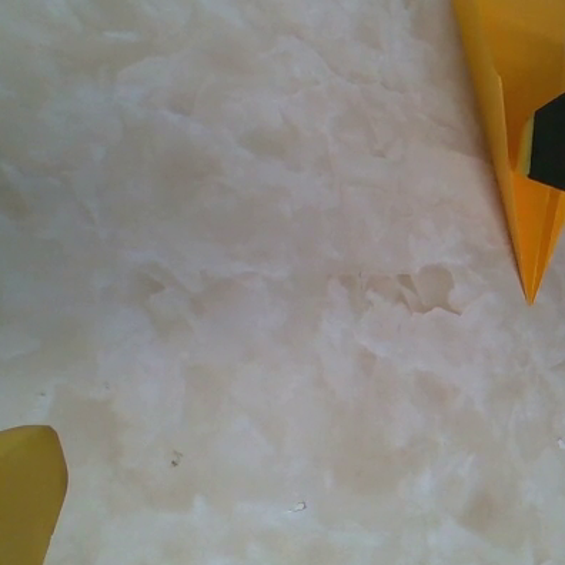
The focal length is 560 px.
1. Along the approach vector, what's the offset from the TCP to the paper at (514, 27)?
30.4 cm.
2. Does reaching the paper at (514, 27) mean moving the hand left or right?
Right.
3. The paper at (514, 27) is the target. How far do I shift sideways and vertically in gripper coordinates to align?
Right: 12.0 cm, up: 4.6 cm.
